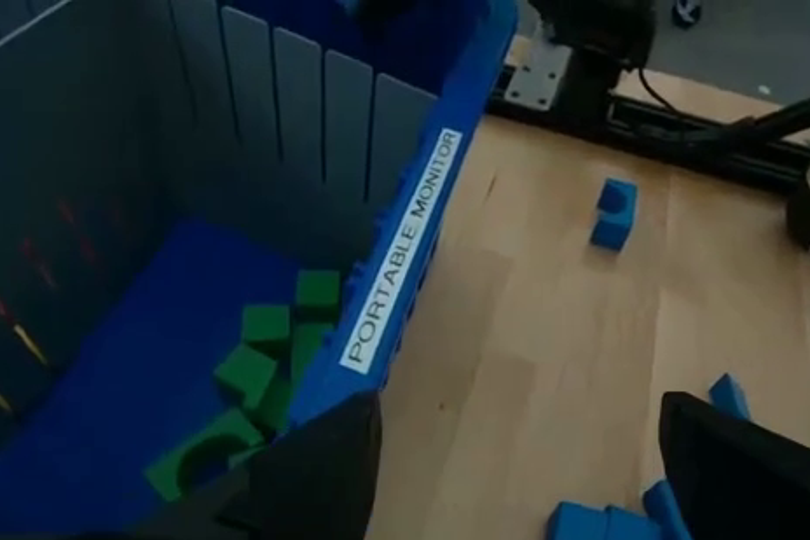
From the camera's angle, does the blue rectangular block near column 578, row 523 head right if it's pushed at the small green block near column 245, row 373?
1) yes 2) no
Answer: 2)
Trimming the image from the bottom edge upward, which of the small green block near column 245, row 373 or the blue rectangular block near column 578, row 523 stays visible longer?
1) the blue rectangular block 2) the small green block
Answer: 2)
To approach the blue rectangular block near column 578, row 523 from the side away from the small green block near column 245, row 373, do I come in from the right or left, in the camera view?
1) left 2) right
Answer: 2)
